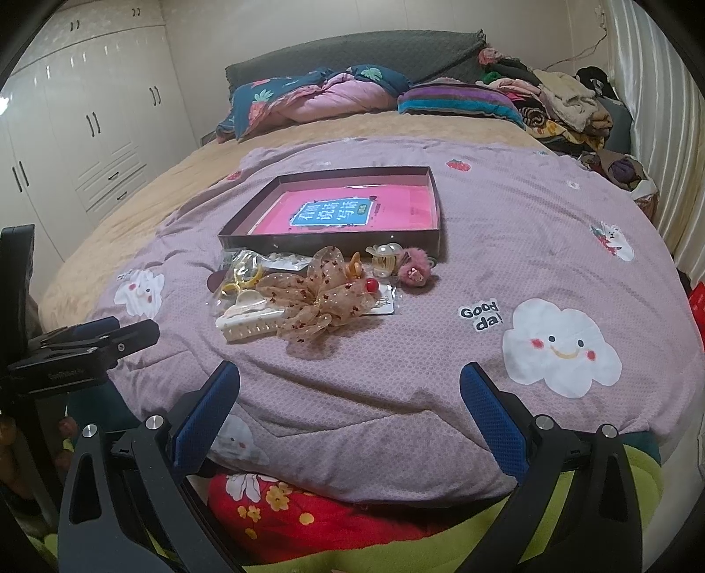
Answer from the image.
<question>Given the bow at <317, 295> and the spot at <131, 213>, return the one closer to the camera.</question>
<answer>The bow at <317, 295>.</answer>
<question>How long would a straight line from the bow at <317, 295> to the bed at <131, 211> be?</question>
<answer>Roughly 1084 mm.</answer>
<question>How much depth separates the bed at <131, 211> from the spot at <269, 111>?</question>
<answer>Roughly 336 mm.</answer>
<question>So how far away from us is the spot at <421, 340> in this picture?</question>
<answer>Roughly 235 mm.</answer>
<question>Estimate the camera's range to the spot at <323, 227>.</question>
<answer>Roughly 396 mm.</answer>
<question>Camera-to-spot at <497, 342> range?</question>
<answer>Roughly 218 mm.</answer>
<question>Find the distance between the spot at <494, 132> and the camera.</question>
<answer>Roughly 766 mm.</answer>
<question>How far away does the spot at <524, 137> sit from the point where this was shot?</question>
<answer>Roughly 736 mm.</answer>
